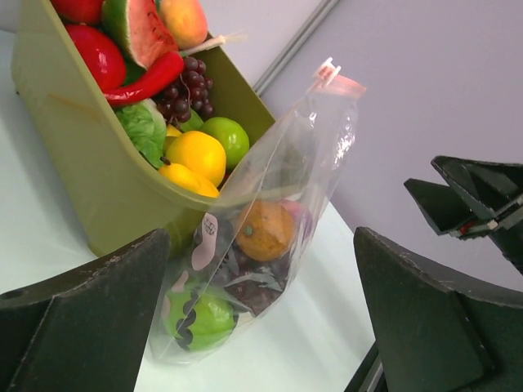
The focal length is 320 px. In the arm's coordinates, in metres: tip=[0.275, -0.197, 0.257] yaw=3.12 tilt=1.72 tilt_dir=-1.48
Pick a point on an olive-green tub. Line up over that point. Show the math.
Olive-green tub: at (122, 199)
Where the gripper would land: (90, 383)
Offset right in the picture ~ -0.050 m (measured parallel to the ground, though from here the point appears right of the landing spot)
Offset up in the picture ~ 0.111 m
Picture right, in the arm's axes = (cos(yaw), sin(yaw)) = (cos(3.12), sin(3.12)) = (-1.000, 0.022)
Picture up, in the arm's axes = (-sin(yaw), cos(yaw)) = (-0.022, -1.000)
Move = offset right * picture right + offset up * picture up = -0.050 * (-1.000, 0.022) + 0.111 * (-0.022, -1.000) = (0.048, -0.112) m
Target = tip + move = (0.275, -0.197) + (0.048, -0.112) = (0.323, -0.309) m
Length of the move = sqrt(0.048**2 + (-0.112)**2) = 0.122 m
Lined up to begin with (within 0.02 m)? 0.122 >= 0.02, so no
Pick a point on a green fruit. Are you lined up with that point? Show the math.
Green fruit: at (202, 327)
Where the gripper would land: (90, 383)
Offset right in the picture ~ 0.069 m
Offset up in the picture ~ 0.049 m
Picture right, in the arm's axes = (cos(yaw), sin(yaw)) = (cos(3.12), sin(3.12)) = (-1.000, 0.022)
Picture up, in the arm's axes = (-sin(yaw), cos(yaw)) = (-0.022, -1.000)
Move = offset right * picture right + offset up * picture up = 0.069 * (-1.000, 0.022) + 0.049 * (-0.022, -1.000) = (-0.070, -0.047) m
Target = tip + move = (0.275, -0.197) + (-0.070, -0.047) = (0.205, -0.244) m
Length of the move = sqrt((-0.070)**2 + (-0.047)**2) = 0.084 m
Lined up (within 0.02 m)? 0.084 >= 0.02, so no
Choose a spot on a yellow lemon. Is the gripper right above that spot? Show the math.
Yellow lemon: at (194, 150)
Where the gripper would land: (90, 383)
Offset right in the picture ~ -0.005 m (measured parallel to the ground, though from here the point appears right of the landing spot)
Offset up in the picture ~ 0.218 m
Picture right, in the arm's axes = (cos(yaw), sin(yaw)) = (cos(3.12), sin(3.12)) = (-1.000, 0.022)
Picture up, in the arm's axes = (-sin(yaw), cos(yaw)) = (-0.022, -1.000)
Move = offset right * picture right + offset up * picture up = -0.005 * (-1.000, 0.022) + 0.218 * (-0.022, -1.000) = (0.000, -0.218) m
Target = tip + move = (0.275, -0.197) + (0.000, -0.218) = (0.275, -0.415) m
Length of the move = sqrt(0.000**2 + (-0.218)**2) = 0.218 m
Lined up (within 0.02 m)? 0.218 >= 0.02, so no
